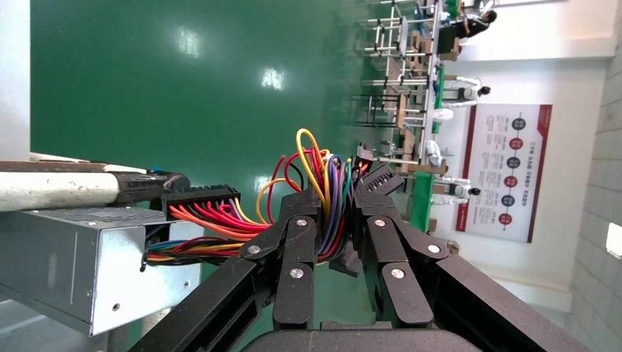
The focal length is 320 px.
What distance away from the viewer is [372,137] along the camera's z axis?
415.7 cm

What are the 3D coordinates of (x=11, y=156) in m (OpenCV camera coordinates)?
(-0.359, -0.027, 0.377)

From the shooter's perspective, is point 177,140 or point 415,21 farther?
point 415,21

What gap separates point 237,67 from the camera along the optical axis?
1.771m

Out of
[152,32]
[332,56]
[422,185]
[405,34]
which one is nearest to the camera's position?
[152,32]

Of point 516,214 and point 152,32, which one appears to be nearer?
point 152,32

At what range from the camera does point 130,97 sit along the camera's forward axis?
1.249 meters

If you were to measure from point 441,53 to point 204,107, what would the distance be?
3.480 m

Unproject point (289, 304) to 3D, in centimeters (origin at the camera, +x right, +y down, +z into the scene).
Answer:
(-0.6, 3.1, 7.9)

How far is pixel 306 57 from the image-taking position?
2.441 meters

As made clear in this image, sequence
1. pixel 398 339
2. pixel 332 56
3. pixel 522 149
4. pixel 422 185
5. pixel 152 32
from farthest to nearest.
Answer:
pixel 522 149 → pixel 422 185 → pixel 332 56 → pixel 152 32 → pixel 398 339

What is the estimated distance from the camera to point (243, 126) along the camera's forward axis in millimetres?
1876

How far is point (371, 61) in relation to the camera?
12.365ft

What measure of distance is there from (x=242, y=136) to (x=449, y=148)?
21.517 ft

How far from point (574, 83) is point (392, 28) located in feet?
16.870

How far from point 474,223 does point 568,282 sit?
215.1 cm

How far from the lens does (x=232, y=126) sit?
5.900ft

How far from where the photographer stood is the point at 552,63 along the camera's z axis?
651.7 cm

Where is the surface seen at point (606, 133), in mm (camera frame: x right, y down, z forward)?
(5578, -884, 6030)

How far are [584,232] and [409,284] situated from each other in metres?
8.346

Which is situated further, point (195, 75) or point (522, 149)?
point (522, 149)

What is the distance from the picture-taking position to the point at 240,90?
1820mm

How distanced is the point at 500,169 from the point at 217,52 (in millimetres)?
7108
